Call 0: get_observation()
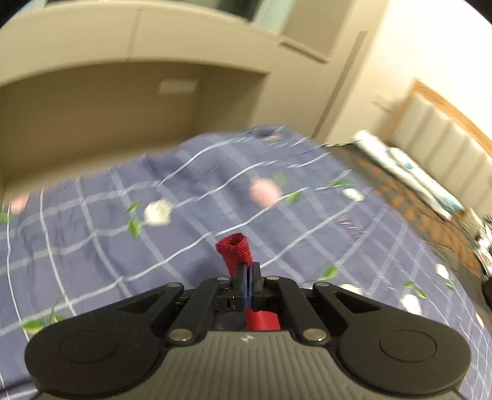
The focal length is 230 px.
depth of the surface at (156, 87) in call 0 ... 113.5 cm.
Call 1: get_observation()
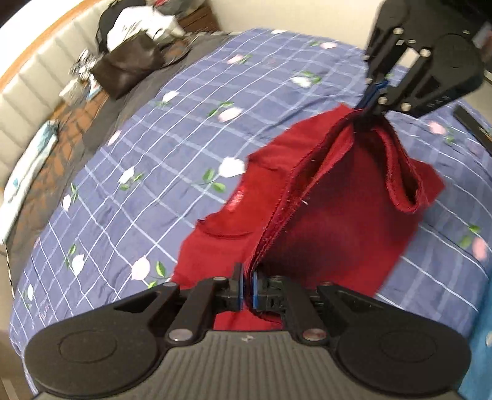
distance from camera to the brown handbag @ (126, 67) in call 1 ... 69.0 cm.
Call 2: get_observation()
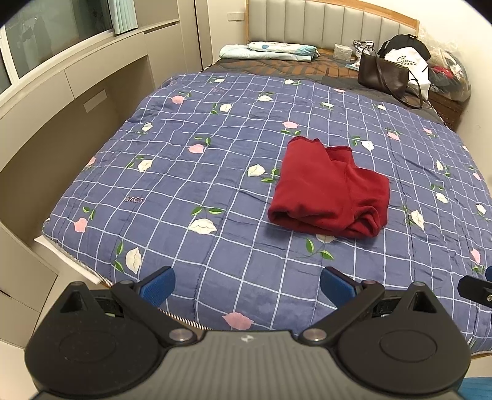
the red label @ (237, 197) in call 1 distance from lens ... 40.0 cm.
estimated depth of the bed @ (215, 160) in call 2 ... 60.0 cm.
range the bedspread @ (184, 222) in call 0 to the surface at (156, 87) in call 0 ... 121.7 cm.
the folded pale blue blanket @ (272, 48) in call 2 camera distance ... 126.0 cm.
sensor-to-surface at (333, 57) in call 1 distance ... 50.6 cm.
